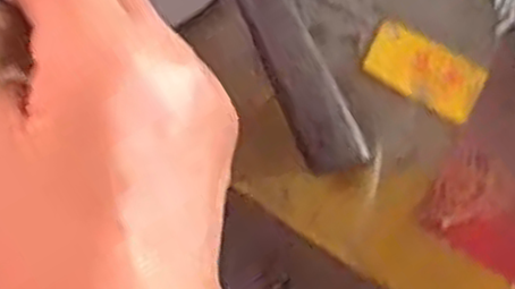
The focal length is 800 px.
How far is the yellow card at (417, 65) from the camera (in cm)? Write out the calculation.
Opposite edges: (371, 42), (476, 99)
Real size ~ 4.7 cm
Apparent size = sqrt((476 - 371)**2 + (99 - 42)**2) = 119 px
Depth = focal length * real size / apparent size = 800 * 4.7 / 119 = 31.6 cm
